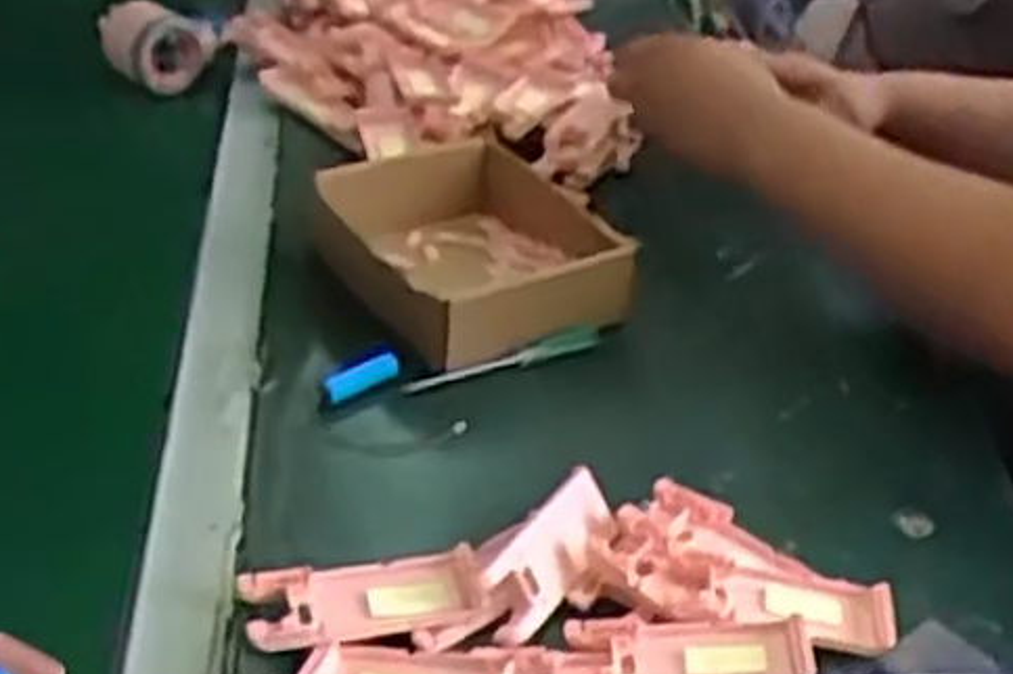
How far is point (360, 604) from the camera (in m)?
0.636
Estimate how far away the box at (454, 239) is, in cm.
88.3
